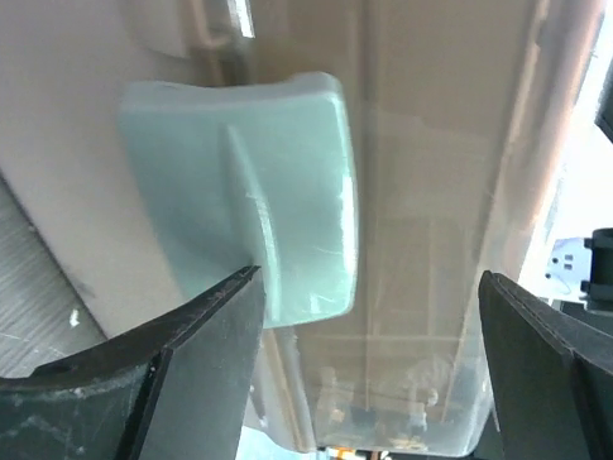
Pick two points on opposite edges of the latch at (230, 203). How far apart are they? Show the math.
Real size: about 5.8 cm
Edge pixels: (147, 208), (356, 197)
Apparent size = sqrt((356 - 147)^2 + (208 - 197)^2) = 209 px
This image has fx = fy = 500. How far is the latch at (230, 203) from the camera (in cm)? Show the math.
Distance = focal length * real size / apparent size = 500 * 5.8 / 209 = 13.9 cm
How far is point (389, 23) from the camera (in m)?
0.125
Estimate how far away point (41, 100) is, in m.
0.156
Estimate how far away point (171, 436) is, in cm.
8.1
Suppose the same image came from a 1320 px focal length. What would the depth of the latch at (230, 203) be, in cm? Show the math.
Distance = focal length * real size / apparent size = 1320 * 5.8 / 209 = 36.6 cm
